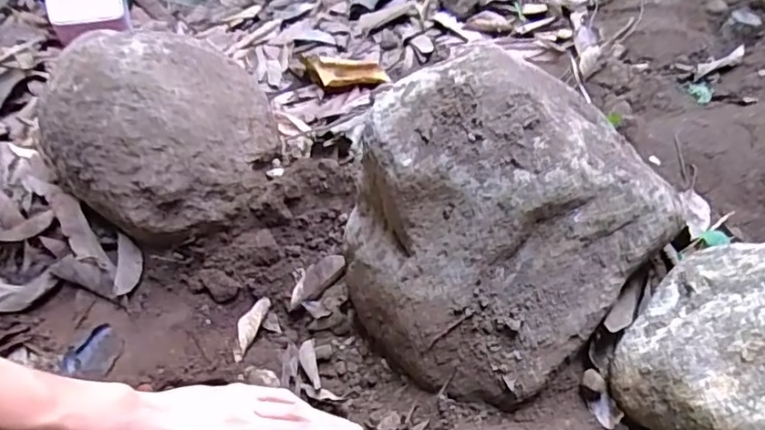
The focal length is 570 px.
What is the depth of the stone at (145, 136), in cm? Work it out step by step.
Edge pixels: (36, 136), (280, 136)
Real size: about 28.9 cm
Size in pixels = 280 - 36 = 244 px
Distance = focal length * real size / size in pixels = 570 * 28.9 / 244 = 67.5 cm
